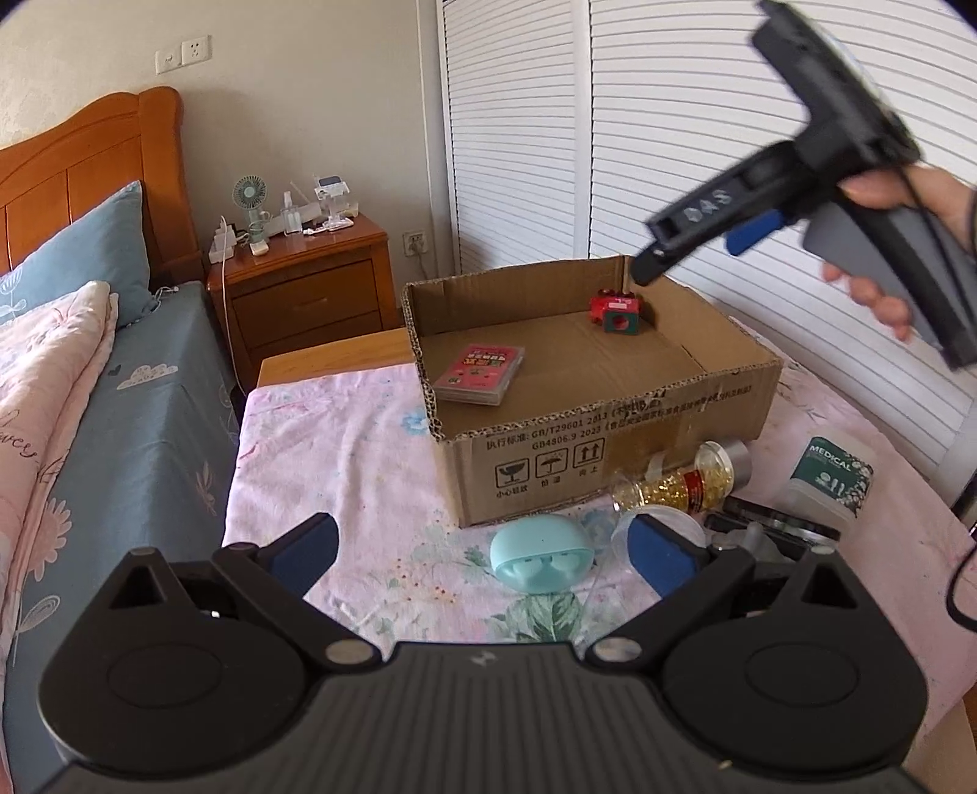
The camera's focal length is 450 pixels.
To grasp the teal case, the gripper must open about two inches.
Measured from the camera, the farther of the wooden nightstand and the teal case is the wooden nightstand.
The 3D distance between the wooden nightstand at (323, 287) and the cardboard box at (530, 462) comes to thirty-six inches.
